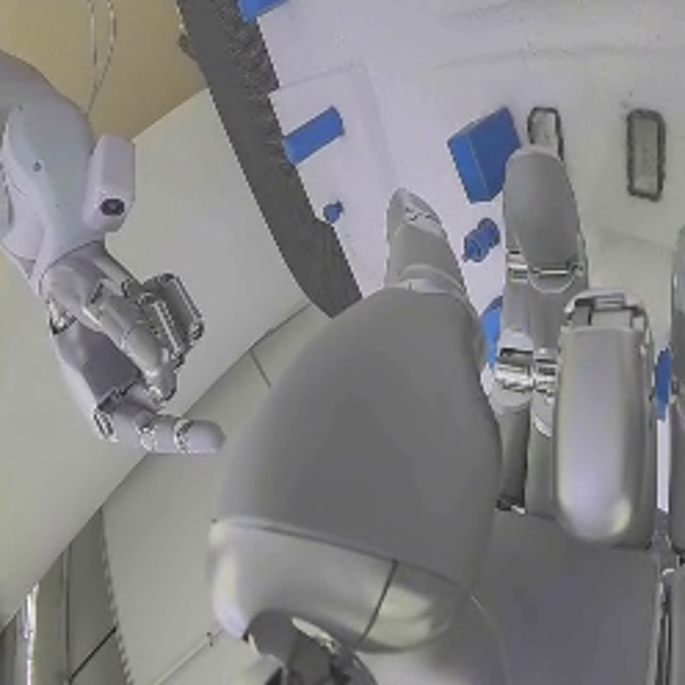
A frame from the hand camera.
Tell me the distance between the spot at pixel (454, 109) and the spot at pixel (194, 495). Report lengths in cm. About 172.0 centimeters
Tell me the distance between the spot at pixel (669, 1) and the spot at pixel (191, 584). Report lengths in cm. About 170.2 centimeters
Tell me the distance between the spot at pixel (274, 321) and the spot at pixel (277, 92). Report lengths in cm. About 173.3 centimeters
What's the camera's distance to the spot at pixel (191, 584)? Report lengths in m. About 1.373 meters
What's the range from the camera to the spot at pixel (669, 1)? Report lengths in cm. About 5.3 centimeters
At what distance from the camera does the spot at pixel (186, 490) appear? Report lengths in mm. About 1607 millimeters
